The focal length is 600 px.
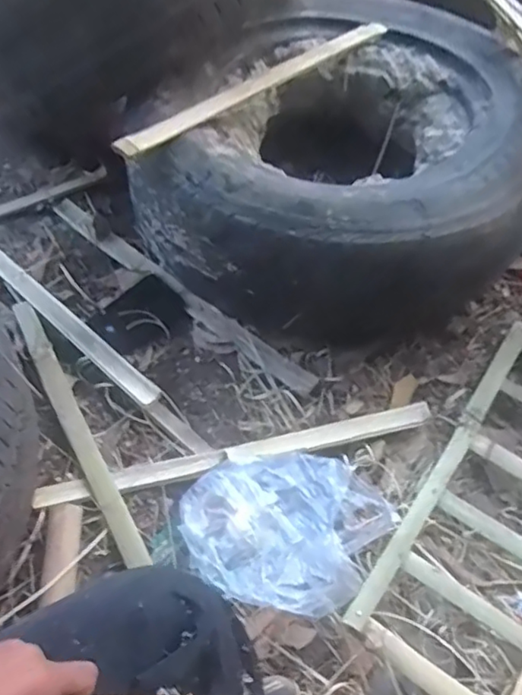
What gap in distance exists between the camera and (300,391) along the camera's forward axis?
79.8 centimetres

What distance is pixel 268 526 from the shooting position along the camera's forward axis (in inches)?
25.85

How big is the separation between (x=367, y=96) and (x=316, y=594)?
74.2cm

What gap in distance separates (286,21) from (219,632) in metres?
0.915

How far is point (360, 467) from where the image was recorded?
73.8 cm

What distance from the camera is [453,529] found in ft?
2.251

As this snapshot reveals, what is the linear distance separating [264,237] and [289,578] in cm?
38.2

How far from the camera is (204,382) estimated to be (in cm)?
80.7

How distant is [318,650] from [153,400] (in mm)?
355

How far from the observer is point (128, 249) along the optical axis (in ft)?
2.996

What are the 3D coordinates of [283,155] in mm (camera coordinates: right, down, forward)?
(30, -288, 1035)

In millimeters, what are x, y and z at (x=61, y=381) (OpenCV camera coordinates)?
(-253, 50, 749)

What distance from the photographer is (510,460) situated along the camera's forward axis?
74.3cm

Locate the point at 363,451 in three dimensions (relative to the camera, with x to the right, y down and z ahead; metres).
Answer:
(0.126, 0.137, 0.744)

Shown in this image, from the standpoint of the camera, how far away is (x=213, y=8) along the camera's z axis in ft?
2.649

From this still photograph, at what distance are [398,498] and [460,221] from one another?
1.065 ft

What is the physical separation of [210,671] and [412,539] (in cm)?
32.1

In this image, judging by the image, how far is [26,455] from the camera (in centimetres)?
59.9
